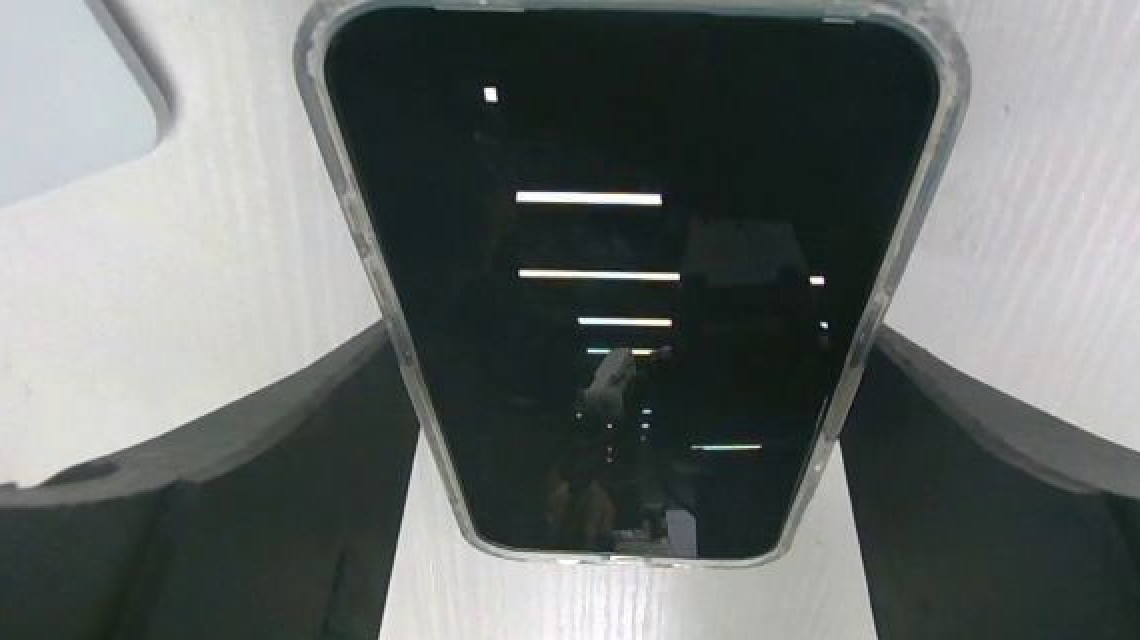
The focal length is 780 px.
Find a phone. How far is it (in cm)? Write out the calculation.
Location: (639, 179)
Edges: (358, 244), (900, 268)
Size in pixels = sqrt((900 - 358)^2 + (268 - 244)^2) = 543 px
Physical size ≈ 7.4 cm
Depth = focal length * physical size / size in pixels = 780 * 7.4 / 543 = 10.6 cm
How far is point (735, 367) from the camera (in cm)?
12.1
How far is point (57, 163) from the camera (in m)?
0.173
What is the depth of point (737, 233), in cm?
10.3
